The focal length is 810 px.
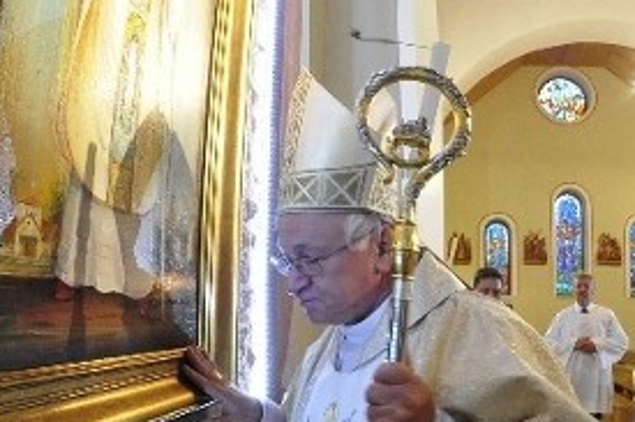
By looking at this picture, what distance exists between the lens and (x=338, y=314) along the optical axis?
1.91 meters

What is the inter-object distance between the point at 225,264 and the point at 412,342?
101 centimetres

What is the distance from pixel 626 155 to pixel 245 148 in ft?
61.1

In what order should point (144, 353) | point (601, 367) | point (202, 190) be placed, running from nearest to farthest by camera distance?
1. point (144, 353)
2. point (202, 190)
3. point (601, 367)

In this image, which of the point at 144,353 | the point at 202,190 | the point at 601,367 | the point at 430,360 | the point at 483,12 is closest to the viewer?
the point at 430,360

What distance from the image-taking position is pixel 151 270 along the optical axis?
220 centimetres

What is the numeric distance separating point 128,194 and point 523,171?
18.5m

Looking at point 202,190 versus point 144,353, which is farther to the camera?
point 202,190

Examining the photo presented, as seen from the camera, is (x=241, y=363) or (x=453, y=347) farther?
(x=241, y=363)

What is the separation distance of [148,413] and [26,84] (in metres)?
0.84

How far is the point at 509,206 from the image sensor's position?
19.6 metres

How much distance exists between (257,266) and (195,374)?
80cm

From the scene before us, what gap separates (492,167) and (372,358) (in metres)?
18.3

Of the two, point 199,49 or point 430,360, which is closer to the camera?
point 430,360

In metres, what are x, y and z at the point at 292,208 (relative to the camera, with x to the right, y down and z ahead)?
(-0.06, 0.00, 1.95)

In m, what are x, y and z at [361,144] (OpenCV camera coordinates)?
(0.11, -0.16, 1.96)

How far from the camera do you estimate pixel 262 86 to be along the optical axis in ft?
10.2

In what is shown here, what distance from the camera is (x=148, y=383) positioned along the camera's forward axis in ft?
6.79

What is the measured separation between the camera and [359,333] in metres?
2.02

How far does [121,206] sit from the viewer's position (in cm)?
205

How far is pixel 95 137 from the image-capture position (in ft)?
6.33

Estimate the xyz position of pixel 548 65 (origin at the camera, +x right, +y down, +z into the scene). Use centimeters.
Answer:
(575, -357, 2012)

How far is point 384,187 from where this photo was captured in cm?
194
